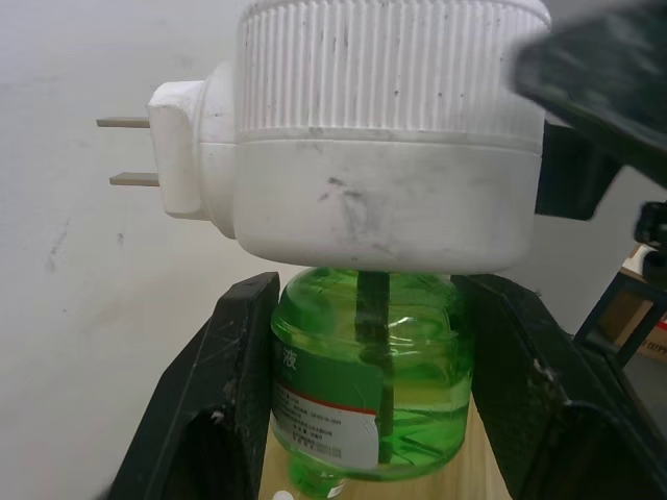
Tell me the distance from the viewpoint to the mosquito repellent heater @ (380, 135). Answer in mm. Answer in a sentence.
The camera sees the mosquito repellent heater @ (380, 135) at a depth of 56 mm.
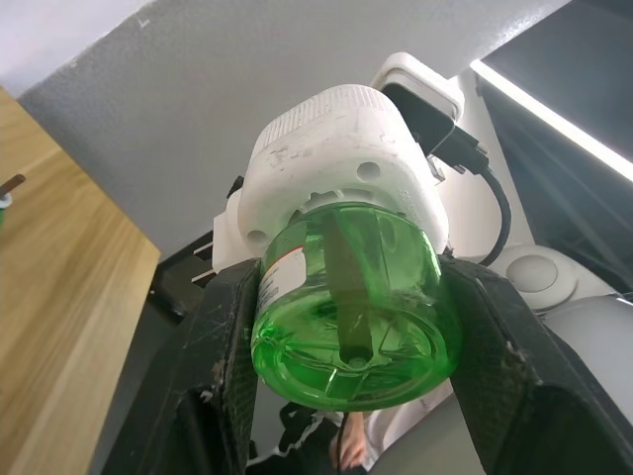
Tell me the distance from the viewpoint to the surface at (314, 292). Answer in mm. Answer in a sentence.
The camera sees the surface at (314, 292) at a depth of 69 mm.
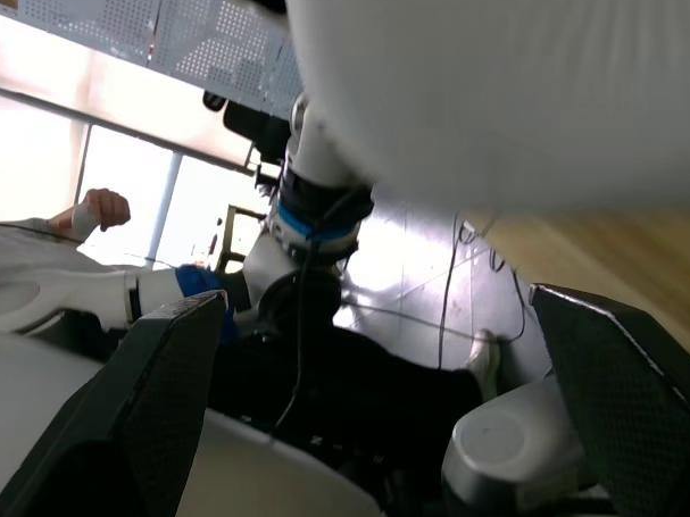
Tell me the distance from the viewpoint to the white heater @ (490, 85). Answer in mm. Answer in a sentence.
The camera sees the white heater @ (490, 85) at a depth of 98 mm.
